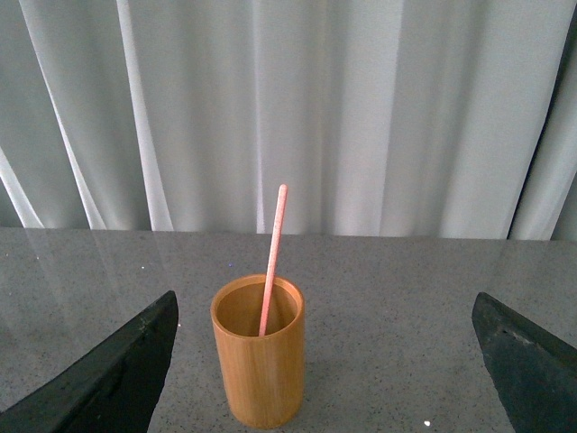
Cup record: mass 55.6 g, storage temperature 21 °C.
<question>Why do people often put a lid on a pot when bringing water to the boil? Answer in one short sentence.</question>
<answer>A lid keeps the heat in, so the water boils faster.</answer>
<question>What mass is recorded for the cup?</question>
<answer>55.6 g</answer>
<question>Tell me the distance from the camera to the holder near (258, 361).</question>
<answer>29.5 centimetres</answer>
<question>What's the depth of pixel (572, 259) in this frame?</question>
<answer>59.0 centimetres</answer>
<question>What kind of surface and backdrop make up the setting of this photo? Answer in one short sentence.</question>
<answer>It is a dark grey, speckled surface with a pale grey curtain behind it.</answer>
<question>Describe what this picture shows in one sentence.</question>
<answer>An orange-brown cup with a thin pink stick leaning in it stands on a dark grey surface in front of a pale curtain, with two dark gripper fingers at the sides.</answer>
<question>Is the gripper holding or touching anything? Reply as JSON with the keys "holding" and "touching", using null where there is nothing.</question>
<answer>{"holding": null, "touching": null}</answer>
